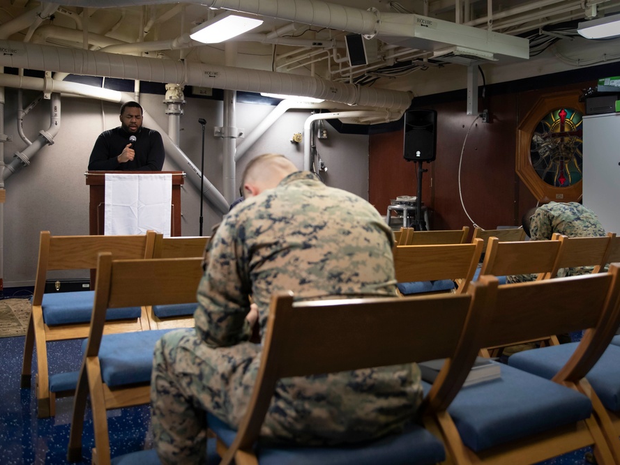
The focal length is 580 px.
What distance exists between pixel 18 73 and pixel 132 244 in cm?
486

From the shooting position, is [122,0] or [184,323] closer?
[184,323]

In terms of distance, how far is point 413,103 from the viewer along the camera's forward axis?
8250 mm

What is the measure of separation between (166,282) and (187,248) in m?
0.78

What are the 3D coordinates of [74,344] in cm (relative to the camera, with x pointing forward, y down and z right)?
(380, 73, -154)

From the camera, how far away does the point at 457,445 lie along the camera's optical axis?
51.9 inches

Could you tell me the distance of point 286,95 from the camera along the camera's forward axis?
22.8 ft

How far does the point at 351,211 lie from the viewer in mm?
1331

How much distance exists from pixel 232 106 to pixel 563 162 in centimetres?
401

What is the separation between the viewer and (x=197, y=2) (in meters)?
4.39

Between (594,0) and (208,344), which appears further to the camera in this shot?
(594,0)

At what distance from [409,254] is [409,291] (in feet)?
4.18

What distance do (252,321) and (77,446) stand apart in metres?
0.96

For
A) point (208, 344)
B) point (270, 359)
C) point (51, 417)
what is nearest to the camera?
point (270, 359)

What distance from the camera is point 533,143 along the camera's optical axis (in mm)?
6580

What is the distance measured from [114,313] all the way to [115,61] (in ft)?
13.1

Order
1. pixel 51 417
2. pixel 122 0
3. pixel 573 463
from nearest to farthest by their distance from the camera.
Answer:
pixel 573 463 → pixel 51 417 → pixel 122 0

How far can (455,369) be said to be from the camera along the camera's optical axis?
1275mm

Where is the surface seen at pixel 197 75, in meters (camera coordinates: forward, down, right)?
(6.26, -1.69, -1.21)

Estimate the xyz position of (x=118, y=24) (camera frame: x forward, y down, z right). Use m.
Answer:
(6.86, -2.45, -2.26)

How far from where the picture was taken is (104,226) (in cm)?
415

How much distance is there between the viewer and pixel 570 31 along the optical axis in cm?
563

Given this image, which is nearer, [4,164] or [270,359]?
[270,359]
